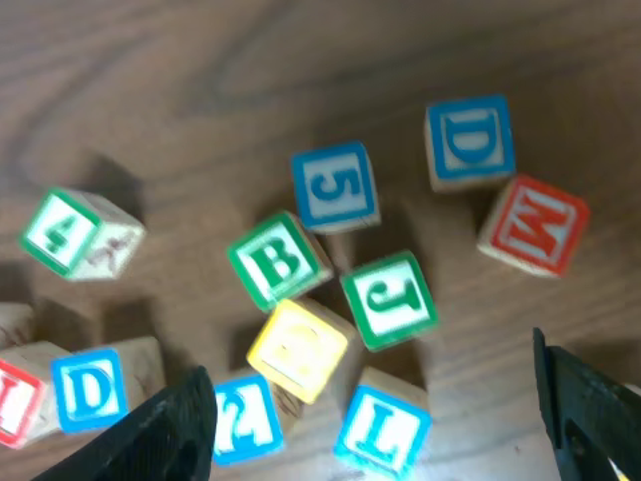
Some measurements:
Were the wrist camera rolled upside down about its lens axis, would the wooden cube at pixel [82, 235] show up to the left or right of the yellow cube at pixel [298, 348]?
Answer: right
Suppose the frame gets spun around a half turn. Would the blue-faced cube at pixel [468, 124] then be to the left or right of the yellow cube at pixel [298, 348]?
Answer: left
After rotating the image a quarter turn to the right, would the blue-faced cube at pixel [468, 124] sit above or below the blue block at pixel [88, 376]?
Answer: below
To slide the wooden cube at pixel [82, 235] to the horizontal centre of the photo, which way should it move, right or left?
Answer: right
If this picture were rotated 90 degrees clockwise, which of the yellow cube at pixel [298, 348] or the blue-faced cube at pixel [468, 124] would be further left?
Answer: the yellow cube
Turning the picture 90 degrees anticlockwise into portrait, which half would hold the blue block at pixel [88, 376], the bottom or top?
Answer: bottom
